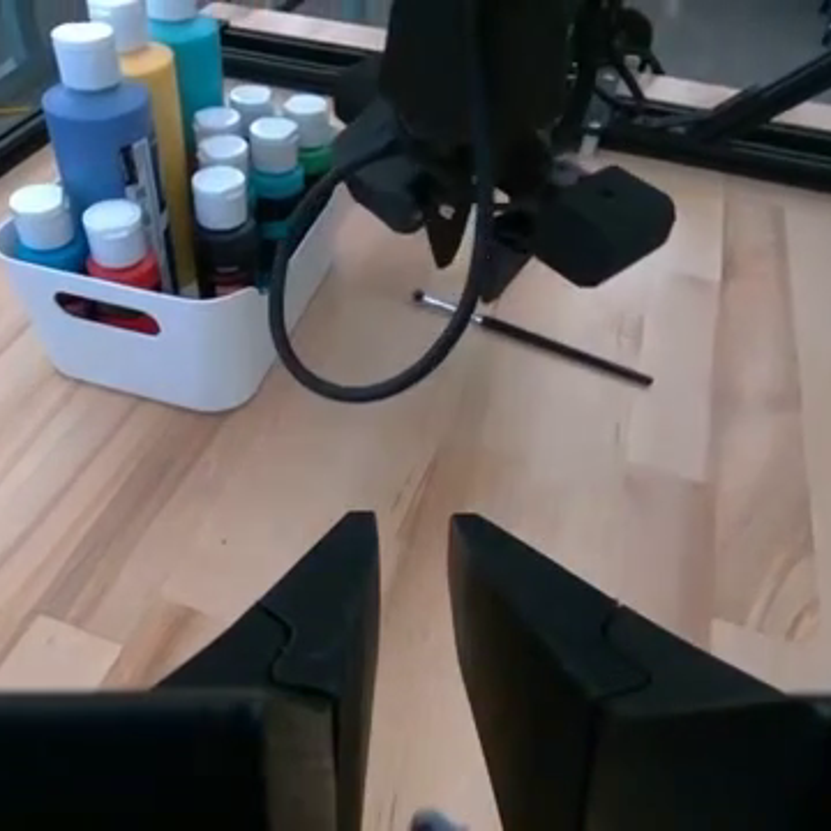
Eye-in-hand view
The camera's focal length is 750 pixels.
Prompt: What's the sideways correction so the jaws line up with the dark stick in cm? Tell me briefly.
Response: 3.9 centimetres right, more or less.

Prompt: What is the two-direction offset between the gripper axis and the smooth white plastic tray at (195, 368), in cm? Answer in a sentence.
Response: Move 8.8 centimetres left and 4.8 centimetres down.

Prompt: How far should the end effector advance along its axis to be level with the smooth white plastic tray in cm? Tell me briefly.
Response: Estimated 26.7 centimetres.

